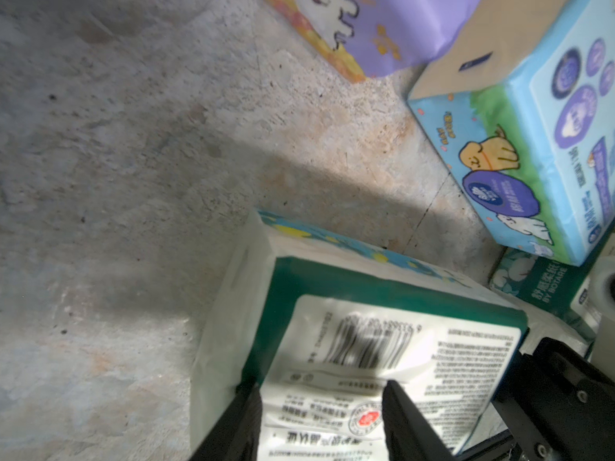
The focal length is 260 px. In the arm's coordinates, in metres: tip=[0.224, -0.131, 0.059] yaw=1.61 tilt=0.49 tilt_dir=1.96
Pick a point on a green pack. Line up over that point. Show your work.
Green pack: at (356, 324)
Going straight down, the gripper lands at: (320, 388)
Offset right in the picture ≈ 0.013 m
Offset up in the picture ≈ 0.024 m
Picture right, in the arm's axes = (cos(yaw), sin(yaw)) = (cos(1.61), sin(1.61)) = (-0.039, 0.999)
Picture up, in the arm's axes = (-sin(yaw), cos(yaw)) = (-0.999, -0.039)
Move = offset right × picture right + offset up × picture up = 0.013 × (-0.039, 0.999) + 0.024 × (-0.999, -0.039) = (-0.024, 0.012) m
Goal = tip + move = (0.224, -0.131) + (-0.024, 0.012) = (0.200, -0.119) m
Length of the move = √((-0.024)² + 0.012²) = 0.027 m
Lined up before moving (within 0.02 m)? 0.027 ≥ 0.02, so no
